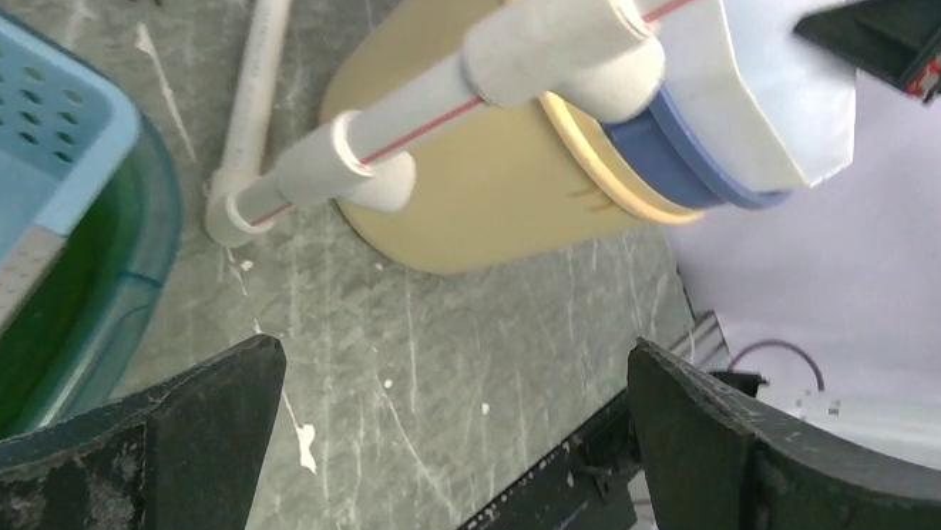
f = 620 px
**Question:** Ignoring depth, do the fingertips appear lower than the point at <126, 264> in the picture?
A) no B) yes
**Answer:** B) yes

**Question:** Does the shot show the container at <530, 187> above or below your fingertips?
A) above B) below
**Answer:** A) above

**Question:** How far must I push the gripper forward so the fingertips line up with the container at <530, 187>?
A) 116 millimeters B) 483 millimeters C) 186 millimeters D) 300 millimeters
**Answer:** C) 186 millimeters

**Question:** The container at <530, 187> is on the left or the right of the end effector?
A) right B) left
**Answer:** A) right

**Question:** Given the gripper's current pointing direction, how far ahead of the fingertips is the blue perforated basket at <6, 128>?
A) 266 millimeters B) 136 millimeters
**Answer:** B) 136 millimeters

